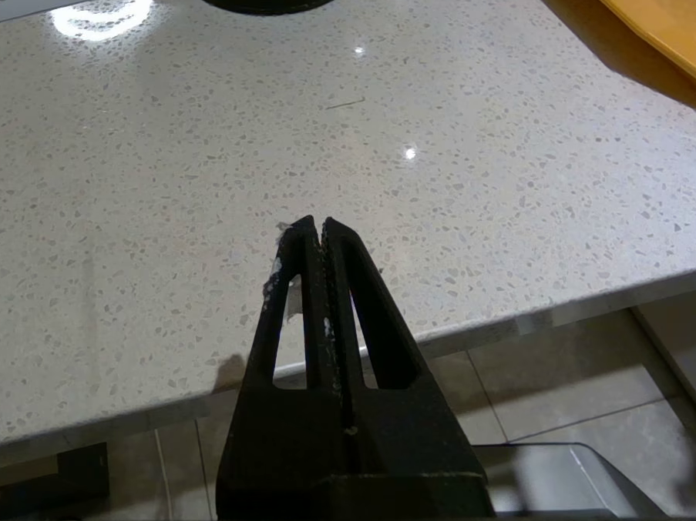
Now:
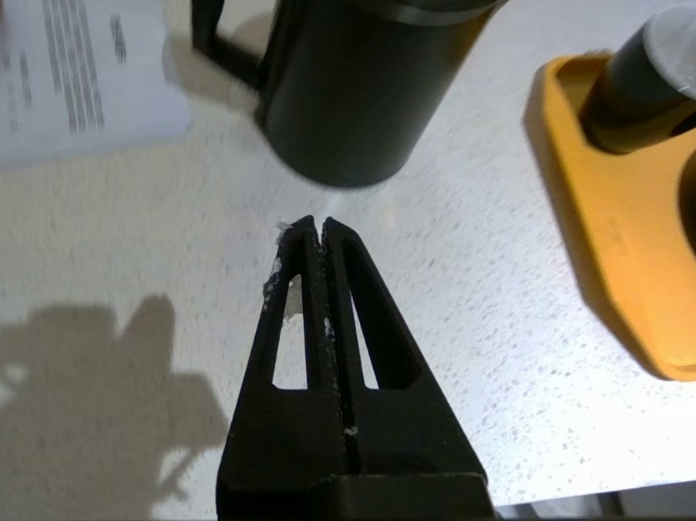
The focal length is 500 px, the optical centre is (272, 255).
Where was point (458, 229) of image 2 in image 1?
[430, 28]
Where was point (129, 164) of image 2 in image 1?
[33, 27]
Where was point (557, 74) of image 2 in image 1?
out of view
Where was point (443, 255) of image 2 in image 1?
[418, 51]
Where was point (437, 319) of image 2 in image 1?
[427, 109]
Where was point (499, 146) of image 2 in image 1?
out of view
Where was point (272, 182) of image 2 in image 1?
[200, 19]
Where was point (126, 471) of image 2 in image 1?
[27, 325]
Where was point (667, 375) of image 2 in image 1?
out of view
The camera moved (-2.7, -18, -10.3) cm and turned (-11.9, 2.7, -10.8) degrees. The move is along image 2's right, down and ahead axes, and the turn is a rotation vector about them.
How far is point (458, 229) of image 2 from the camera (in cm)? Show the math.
Match in image 1: (430, 28)
Lens distortion: small
Corrected for the turn = (430, 28) rotated by (11.9, -2.7, 10.8) degrees = (476, -69)
Shift in y = -69 - 229 = -298 px
Pixels from centre = -69 - 255 = -324 px
Depth = (focal length * move down - pixels from centre * move ahead) / shift = (500 * (-18) - (-324) * (-10.3)) / (-298) = (-9000 - 3337.2) / (-298) = -12337.2 / (-298) = 41.4 cm
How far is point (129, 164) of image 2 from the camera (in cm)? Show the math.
Match in image 1: (33, 27)
Lens distortion: small
Corrected for the turn = (33, 27) rotated by (11.9, -2.7, 10.8) degrees = (33, -175)
Shift in y = -175 - 164 = -339 px
Pixels from centre = -175 - 255 = -430 px
Depth = (focal length * move down - pixels from centre * move ahead) / shift = (500 * (-18) - (-430) * (-10.3)) / (-339) = (-9000 - 4429) / (-339) = -13429 / (-339) = 39.6 cm
